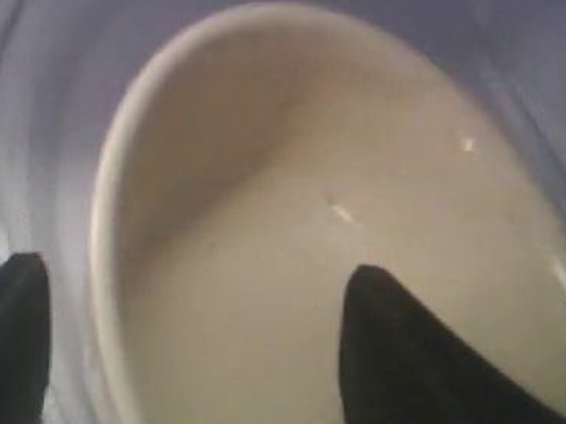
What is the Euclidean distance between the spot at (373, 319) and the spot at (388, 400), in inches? 0.4 inches
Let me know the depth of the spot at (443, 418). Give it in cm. 8.5 centimetres
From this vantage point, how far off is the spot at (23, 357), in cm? 10.0 centimetres
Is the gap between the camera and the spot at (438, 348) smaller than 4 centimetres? no
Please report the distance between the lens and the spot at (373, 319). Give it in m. 0.107 metres
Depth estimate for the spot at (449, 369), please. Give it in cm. 9.2 centimetres
